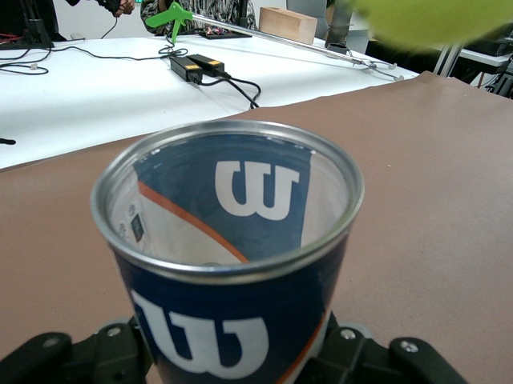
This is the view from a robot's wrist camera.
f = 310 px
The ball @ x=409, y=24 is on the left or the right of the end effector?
right
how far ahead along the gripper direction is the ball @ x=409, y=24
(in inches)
0.7 inches
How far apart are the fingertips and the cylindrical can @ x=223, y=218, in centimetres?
5.4 centimetres
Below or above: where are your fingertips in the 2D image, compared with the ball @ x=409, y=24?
below
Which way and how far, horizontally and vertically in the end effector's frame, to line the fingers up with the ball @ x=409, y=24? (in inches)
right: 3.7 inches, then up: 6.1 inches
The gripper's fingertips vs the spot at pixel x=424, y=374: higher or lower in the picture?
higher
